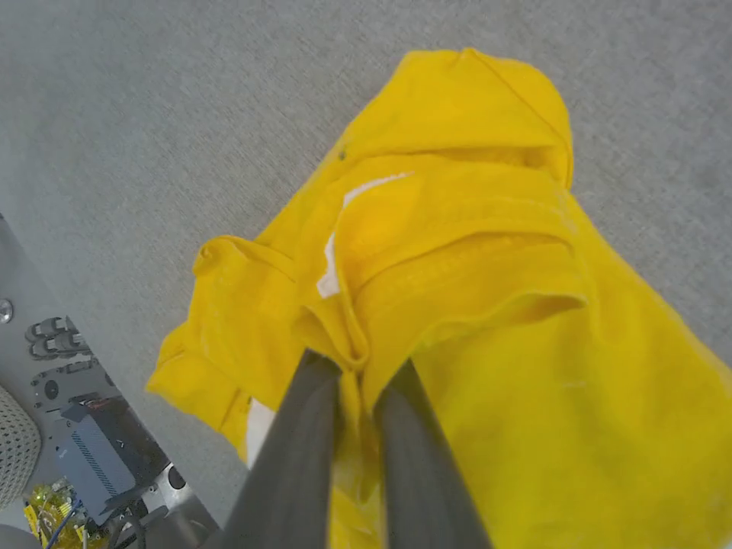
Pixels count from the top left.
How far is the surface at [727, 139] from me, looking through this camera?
About 124 mm
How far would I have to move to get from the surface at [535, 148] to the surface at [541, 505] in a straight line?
About 117 mm
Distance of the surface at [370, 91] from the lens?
About 148 mm
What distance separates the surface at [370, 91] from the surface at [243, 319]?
About 101 mm
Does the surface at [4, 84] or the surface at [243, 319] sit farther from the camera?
The surface at [4, 84]
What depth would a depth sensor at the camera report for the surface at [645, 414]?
About 120 mm
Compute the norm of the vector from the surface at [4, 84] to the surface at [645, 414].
About 351 mm
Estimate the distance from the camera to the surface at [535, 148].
About 123 mm
